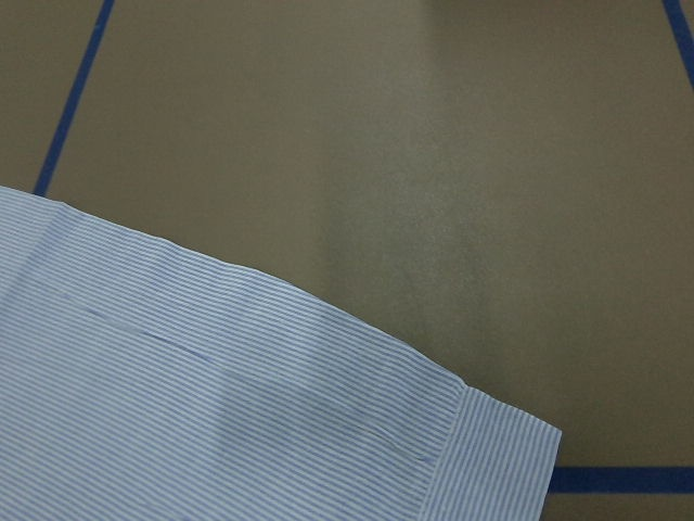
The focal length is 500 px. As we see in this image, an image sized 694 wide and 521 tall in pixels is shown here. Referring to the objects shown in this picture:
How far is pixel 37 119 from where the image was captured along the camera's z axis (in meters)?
0.35

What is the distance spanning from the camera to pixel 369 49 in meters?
0.33

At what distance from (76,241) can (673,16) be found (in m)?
0.38

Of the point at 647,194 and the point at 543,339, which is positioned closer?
the point at 543,339

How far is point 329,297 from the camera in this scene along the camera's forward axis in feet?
0.84

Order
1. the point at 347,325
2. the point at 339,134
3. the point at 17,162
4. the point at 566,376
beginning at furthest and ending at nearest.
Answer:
the point at 17,162
the point at 339,134
the point at 347,325
the point at 566,376

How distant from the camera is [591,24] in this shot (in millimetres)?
311

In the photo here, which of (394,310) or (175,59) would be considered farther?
(175,59)

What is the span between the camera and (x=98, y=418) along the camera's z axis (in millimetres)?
245

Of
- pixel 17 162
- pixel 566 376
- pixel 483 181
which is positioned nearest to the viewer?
pixel 566 376

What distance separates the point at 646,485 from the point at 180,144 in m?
0.30

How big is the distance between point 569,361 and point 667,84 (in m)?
0.18

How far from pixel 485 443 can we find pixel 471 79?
0.688 feet

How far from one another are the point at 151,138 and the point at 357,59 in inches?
5.62

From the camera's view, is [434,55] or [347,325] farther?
[434,55]

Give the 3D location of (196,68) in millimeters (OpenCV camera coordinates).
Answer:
(-104, -131, 345)

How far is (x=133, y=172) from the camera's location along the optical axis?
312mm

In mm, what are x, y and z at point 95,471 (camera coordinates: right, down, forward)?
(-118, 99, 234)

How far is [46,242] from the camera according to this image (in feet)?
0.97

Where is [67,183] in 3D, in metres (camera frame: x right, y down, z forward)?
(-0.177, -0.047, 0.316)

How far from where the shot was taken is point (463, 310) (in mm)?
243

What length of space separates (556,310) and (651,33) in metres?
0.19

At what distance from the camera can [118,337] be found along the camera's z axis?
0.864 feet
